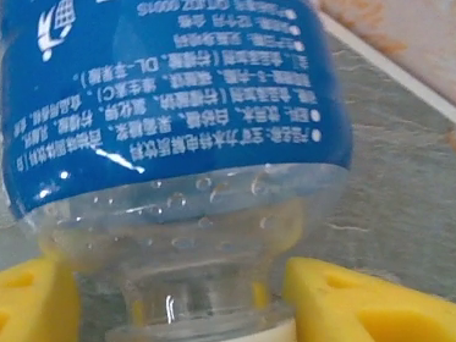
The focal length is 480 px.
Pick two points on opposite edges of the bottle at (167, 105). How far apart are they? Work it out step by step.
True size ~ 5.6 cm
Edges: (1, 105), (342, 105)
Size in pixels = 342 - 1 = 341 px
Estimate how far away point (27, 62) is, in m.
0.076
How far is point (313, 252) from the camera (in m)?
0.118
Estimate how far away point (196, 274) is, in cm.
7.2
